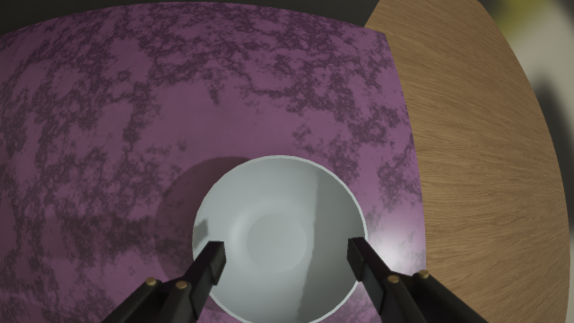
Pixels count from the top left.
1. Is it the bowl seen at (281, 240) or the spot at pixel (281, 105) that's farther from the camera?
The spot at pixel (281, 105).
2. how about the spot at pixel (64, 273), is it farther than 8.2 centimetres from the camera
Yes.
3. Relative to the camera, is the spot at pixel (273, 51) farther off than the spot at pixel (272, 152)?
Yes.
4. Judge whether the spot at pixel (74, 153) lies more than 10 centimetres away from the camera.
Yes.
